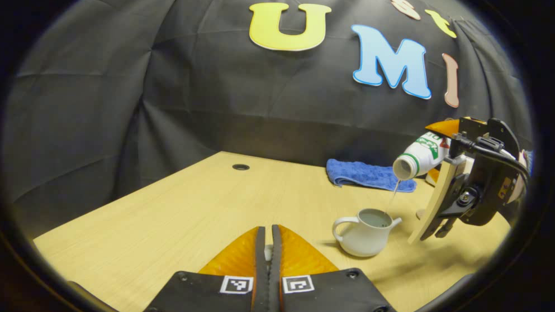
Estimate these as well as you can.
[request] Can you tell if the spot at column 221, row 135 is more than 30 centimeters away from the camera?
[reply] yes
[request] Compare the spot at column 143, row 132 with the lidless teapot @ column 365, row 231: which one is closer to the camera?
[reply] Between the spot at column 143, row 132 and the lidless teapot @ column 365, row 231, the one closer to the camera is the lidless teapot @ column 365, row 231.
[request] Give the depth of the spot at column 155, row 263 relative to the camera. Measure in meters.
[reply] Seen from the camera, the spot at column 155, row 263 lies at a depth of 0.145 meters.
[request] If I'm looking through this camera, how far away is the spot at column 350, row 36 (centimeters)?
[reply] The camera is separated from the spot at column 350, row 36 by 54.5 centimeters.
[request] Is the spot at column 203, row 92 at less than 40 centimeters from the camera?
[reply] no
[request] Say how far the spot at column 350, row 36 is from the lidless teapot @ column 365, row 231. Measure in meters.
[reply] Measured point to point, the spot at column 350, row 36 and the lidless teapot @ column 365, row 231 are 0.799 meters apart.
